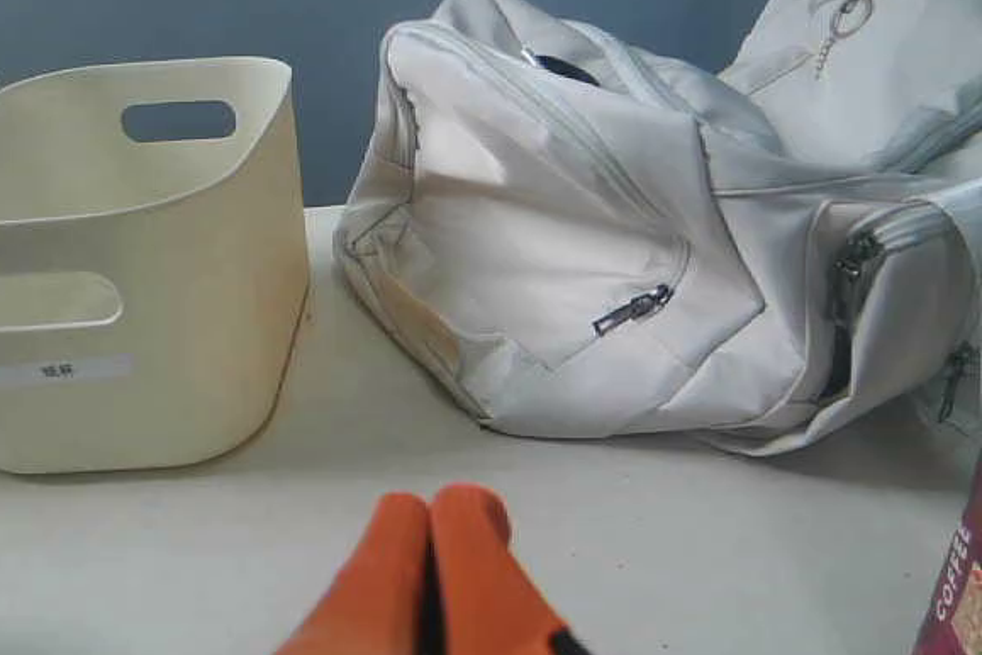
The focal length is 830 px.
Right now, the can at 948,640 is 0.20 m from the gripper tips.
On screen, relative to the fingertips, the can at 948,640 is lower.
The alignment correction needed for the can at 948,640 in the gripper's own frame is 0.15 m to the right and 0.10 m down.
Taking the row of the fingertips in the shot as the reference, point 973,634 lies below it.
